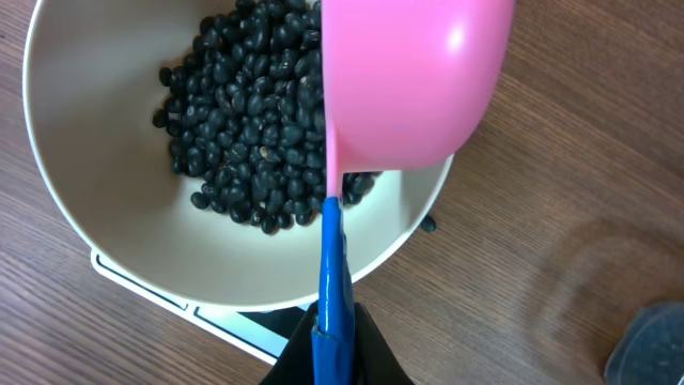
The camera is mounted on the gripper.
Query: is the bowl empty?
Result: No, it has black beans in it
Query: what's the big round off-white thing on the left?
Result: A bowl
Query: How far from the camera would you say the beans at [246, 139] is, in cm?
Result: 17.7 centimetres.
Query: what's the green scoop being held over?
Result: The scoop is pink, and it's over a bowl of black beans
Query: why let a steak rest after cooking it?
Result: So it keeps more of its juices when cut
